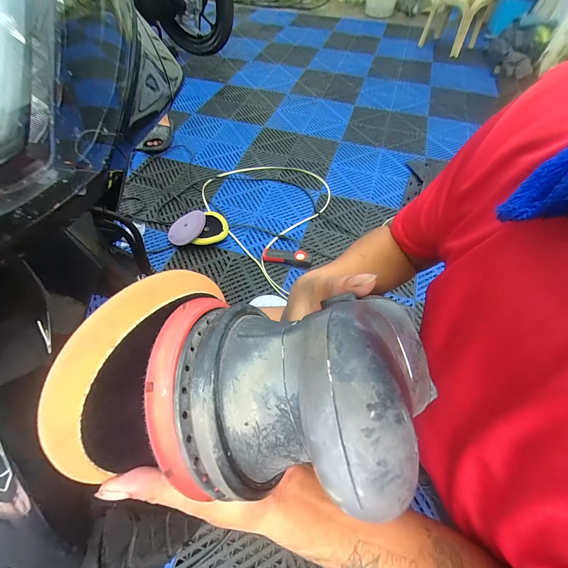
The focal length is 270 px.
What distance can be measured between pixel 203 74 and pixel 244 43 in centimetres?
33.5

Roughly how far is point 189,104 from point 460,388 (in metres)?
1.65

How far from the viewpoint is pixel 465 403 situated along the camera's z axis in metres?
0.23

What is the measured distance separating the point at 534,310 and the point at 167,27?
6.603 feet

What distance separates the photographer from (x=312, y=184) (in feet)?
3.68

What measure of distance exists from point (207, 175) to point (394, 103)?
1.10 meters

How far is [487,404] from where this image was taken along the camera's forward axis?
207mm

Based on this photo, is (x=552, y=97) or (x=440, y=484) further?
(x=440, y=484)

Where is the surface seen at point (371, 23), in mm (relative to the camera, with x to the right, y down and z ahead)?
(542, -1628, 1654)

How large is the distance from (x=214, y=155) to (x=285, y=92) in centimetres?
60.6

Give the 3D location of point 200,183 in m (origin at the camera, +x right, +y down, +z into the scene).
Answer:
(-0.351, -0.417, 1.109)

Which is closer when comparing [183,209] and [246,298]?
[246,298]

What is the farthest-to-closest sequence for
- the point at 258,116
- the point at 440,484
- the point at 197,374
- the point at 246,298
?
the point at 258,116 → the point at 246,298 → the point at 440,484 → the point at 197,374

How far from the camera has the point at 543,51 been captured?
62.28 inches

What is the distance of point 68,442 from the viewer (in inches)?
5.31

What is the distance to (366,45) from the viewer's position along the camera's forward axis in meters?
1.77

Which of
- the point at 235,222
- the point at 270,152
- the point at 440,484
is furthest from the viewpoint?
the point at 270,152

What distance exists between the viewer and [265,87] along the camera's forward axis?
57.45 inches

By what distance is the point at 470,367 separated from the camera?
22.4 centimetres

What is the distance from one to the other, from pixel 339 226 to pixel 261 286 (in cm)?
38.1

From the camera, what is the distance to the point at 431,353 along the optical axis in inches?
11.28

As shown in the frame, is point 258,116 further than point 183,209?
Yes

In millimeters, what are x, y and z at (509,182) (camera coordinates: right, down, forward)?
(162, -73, 192)
